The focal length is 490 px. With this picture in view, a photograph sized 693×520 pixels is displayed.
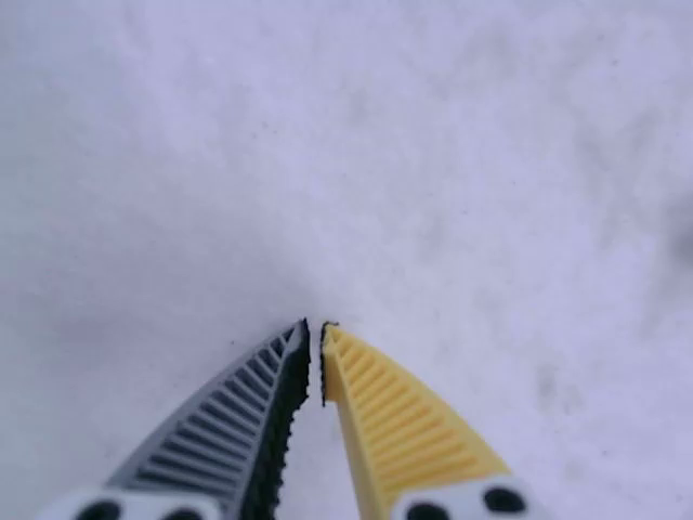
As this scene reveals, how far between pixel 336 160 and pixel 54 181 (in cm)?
7.0

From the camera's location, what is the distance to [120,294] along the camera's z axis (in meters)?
0.130

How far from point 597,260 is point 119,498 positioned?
113 millimetres

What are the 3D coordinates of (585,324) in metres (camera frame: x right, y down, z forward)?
(0.060, 0.016, 0.123)

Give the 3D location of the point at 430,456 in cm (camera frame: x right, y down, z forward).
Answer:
(1.7, 3.9, 9.9)

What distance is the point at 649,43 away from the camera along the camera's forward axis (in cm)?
10.3

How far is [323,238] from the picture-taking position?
12.2cm

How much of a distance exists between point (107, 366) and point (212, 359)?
0.029 metres

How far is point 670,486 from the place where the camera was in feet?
0.446

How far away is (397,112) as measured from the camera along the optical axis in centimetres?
11.1

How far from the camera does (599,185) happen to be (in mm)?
113

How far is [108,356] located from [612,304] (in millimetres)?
133

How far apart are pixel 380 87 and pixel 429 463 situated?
8.1 centimetres

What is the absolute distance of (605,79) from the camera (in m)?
0.106

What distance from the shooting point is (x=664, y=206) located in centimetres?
11.3

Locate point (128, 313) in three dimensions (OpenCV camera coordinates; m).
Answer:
(-0.059, 0.014, 0.131)

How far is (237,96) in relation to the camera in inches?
4.43

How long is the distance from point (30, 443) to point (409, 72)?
0.497ft
